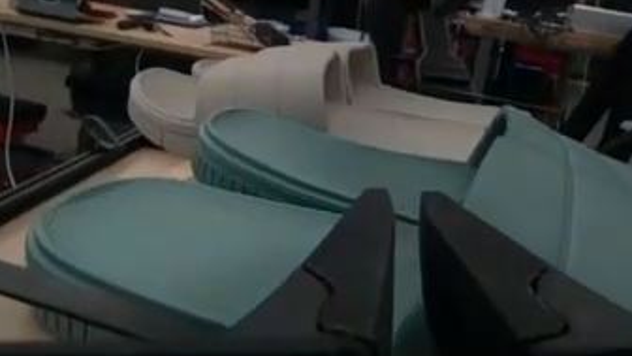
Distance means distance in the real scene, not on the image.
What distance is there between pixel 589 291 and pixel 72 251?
156 millimetres

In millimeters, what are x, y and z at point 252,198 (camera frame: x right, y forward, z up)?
(-22, 223, -7)

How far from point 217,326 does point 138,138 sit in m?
0.70

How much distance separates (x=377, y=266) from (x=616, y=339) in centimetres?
2.8

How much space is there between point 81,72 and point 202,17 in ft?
2.42

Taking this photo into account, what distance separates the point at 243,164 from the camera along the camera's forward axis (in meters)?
0.24

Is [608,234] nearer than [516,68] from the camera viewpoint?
Yes

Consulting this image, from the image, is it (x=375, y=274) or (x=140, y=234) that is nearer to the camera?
(x=375, y=274)

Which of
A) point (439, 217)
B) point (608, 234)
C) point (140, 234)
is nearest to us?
point (439, 217)

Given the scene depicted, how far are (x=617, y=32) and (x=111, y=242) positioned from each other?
2730 millimetres

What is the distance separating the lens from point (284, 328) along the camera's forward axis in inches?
2.45

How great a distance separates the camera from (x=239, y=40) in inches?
101.58

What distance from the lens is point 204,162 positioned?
25.7 centimetres

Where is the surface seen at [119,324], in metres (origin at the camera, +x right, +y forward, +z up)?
(-0.047, 0.153, -0.035)

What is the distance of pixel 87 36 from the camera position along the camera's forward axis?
96.28 inches

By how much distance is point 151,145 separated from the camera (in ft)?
2.73

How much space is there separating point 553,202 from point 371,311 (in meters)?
0.11

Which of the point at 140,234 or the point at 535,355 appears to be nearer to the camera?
the point at 535,355

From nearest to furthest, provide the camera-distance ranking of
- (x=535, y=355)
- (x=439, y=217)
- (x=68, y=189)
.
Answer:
(x=535, y=355)
(x=439, y=217)
(x=68, y=189)

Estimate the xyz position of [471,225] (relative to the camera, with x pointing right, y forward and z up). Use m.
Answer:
(0.023, 0.089, -0.007)

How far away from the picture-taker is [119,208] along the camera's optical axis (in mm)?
205

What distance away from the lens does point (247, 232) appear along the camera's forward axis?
0.20 meters

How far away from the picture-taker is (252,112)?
11.51 inches
